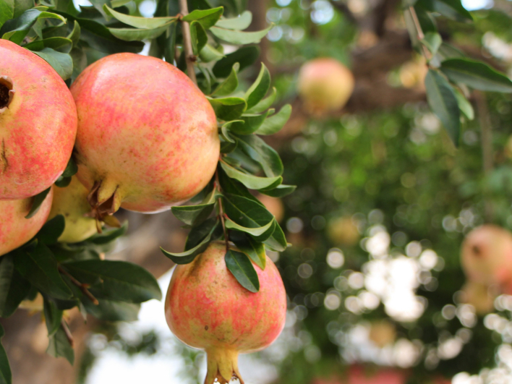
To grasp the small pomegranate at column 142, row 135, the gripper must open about 7.5 centimeters.
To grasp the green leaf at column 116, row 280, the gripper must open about 2.3 centimeters.
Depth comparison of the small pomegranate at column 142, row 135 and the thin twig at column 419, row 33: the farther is the thin twig.
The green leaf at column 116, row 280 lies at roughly 38.5 centimeters from the camera.
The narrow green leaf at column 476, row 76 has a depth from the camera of 42.8 centimeters.
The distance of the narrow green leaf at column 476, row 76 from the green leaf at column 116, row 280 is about 25.9 centimeters.
